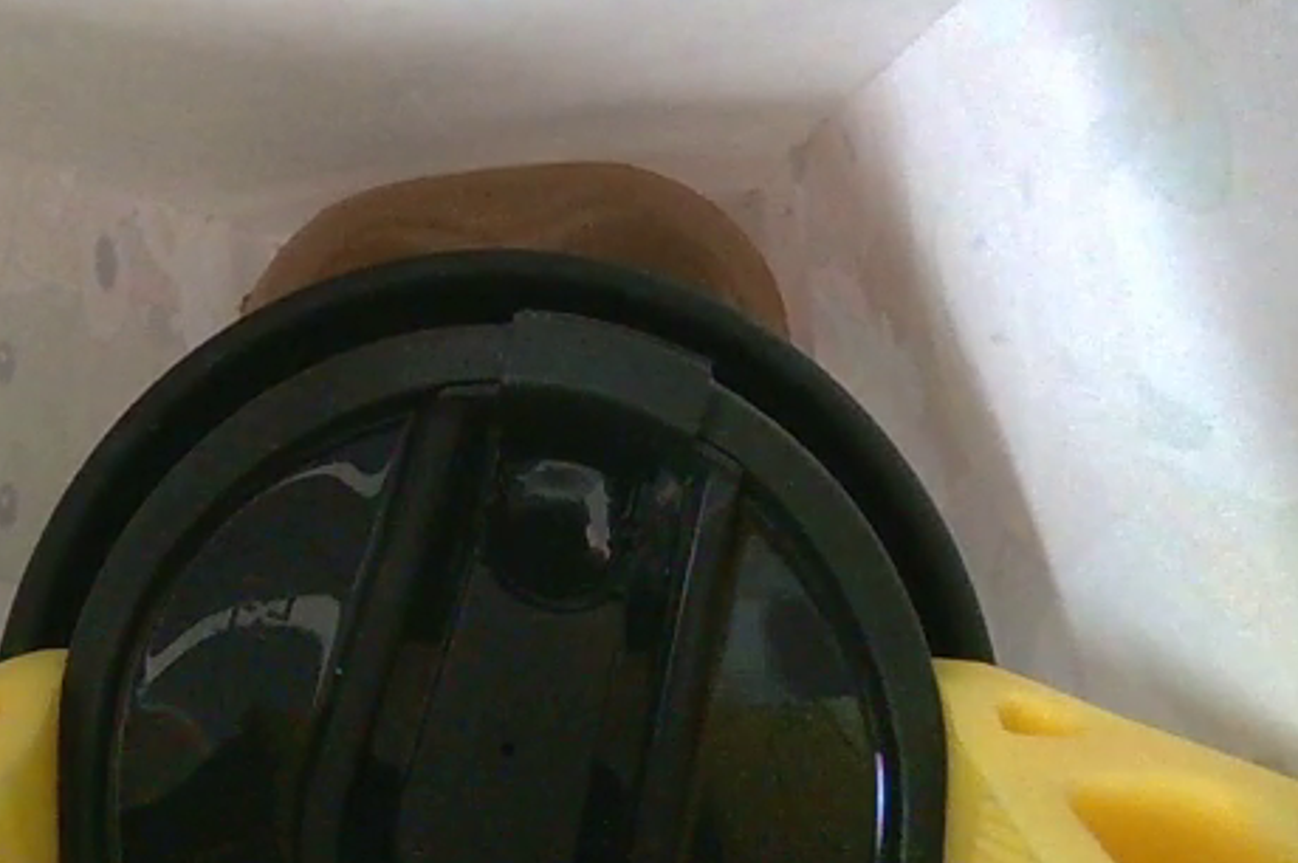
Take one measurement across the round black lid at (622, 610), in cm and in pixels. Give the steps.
Physical size: about 8.0 cm
Edge pixels: (15, 610), (974, 610)
Apparent size = 974 - 15 = 959 px
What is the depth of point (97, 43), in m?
0.114
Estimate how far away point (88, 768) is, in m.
0.081
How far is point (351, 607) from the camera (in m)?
0.085
